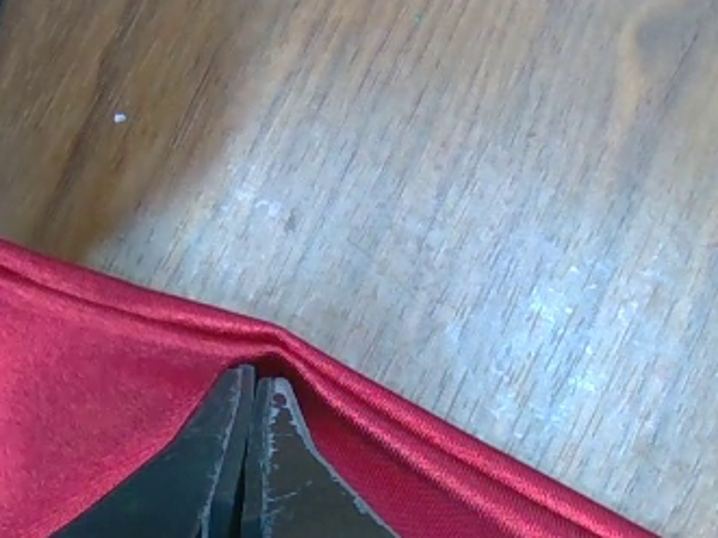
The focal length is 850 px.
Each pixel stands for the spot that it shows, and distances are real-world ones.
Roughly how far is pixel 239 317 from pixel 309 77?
47mm

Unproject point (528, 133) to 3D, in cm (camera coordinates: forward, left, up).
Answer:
(16.1, -3.2, 2.5)

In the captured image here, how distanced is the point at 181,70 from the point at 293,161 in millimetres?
27

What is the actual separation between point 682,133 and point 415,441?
0.251 feet

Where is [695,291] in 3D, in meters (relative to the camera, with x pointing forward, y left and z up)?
(0.161, -0.062, -0.004)

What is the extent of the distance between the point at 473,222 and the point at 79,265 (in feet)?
0.242

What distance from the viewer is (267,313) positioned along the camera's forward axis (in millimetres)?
156

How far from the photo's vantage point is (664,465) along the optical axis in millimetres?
159

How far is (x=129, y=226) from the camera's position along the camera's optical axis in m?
0.155

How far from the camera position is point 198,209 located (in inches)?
6.14

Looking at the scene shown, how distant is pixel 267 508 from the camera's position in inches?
3.46

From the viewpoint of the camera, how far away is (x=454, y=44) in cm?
16.1

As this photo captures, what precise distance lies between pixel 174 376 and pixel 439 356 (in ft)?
0.159

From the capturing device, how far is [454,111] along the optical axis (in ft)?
0.525

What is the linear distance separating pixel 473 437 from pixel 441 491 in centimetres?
1.1

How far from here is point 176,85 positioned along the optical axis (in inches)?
6.17

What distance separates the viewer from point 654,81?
0.535 feet

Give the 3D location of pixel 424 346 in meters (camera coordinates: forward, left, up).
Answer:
(0.157, -0.012, -0.014)
